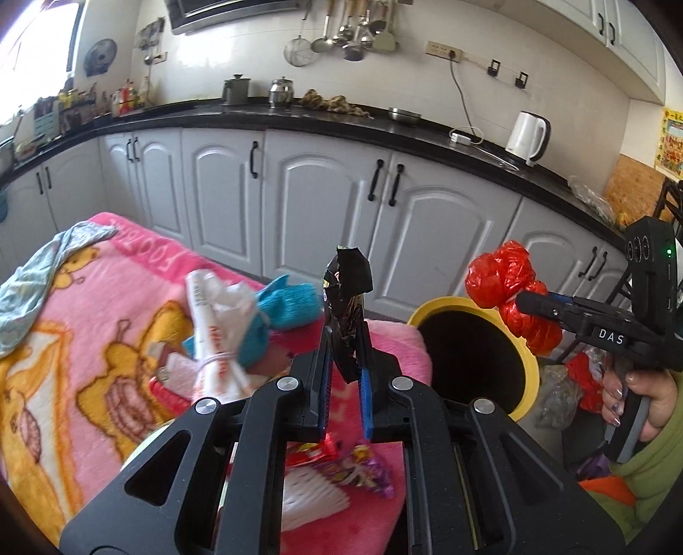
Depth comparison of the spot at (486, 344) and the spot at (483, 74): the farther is the spot at (483, 74).
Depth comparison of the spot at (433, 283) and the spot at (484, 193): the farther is the spot at (433, 283).
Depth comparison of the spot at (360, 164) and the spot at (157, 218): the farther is the spot at (157, 218).
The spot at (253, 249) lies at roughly 992 mm from the camera.
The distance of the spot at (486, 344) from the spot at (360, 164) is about 561 mm.
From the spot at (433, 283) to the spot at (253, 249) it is 684 mm.
